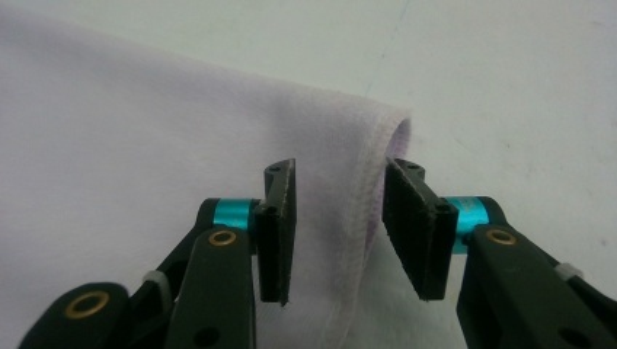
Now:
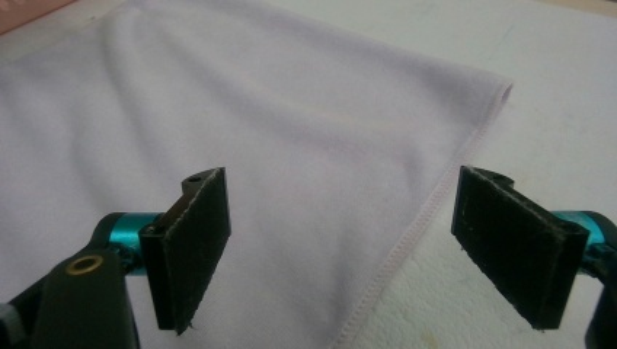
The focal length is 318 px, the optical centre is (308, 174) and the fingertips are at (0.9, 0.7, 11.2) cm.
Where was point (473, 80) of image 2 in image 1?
[356, 103]
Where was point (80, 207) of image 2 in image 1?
out of view
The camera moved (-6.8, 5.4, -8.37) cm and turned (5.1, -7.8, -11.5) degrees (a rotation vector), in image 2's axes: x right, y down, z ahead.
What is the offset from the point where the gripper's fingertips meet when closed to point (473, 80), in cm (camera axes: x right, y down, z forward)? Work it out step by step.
Same point in image 1: (356, 103)
Lens distortion: small
Corrected for the turn = (356, 103) rotated by (-5.1, 7.8, 11.5) degrees = (411, 146)
Shift in y = 146 − 80 = 66 px
Pixels from centre = 146 − 174 = -28 px
Depth = (focal length × move down − pixels from centre × move ahead) ÷ shift = (318 × 5.4 − (-28) × (-8.37)) ÷ 66 = (1717.2 − 234.36) ÷ 66 = 1482.84 ÷ 66 = 22.5 cm
Right of the camera ≈ 11.8 cm
Down from the camera ≈ -6.7 cm
Offset = (right, down, depth) − fingertips = (11.8, -6.7, 22.5) − (0.9, 0.7, 11.2) = (10.9, -7.4, 11.3) cm
Is that point where the fingertips would close? no
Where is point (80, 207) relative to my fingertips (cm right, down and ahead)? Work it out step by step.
Same point in image 1: out of view, so can't triangulate
Depth ≈ 18.7 cm
Right of the camera = (x − centre x) × depth ÷ focal length = (80 − 308) × 18.7 ÷ 318 = -13.4 cm
Down from the camera = (y − centre y) × depth ÷ focal length = (207 − 174) × 18.7 ÷ 318 = 1.9 cm
Offset = (right, down, depth) − fingertips = (-13.4, 1.9, 18.7) − (0.9, 0.7, 11.2) = (-14.3, 1.2, 7.5) cm
Is that point where the fingertips would close? no
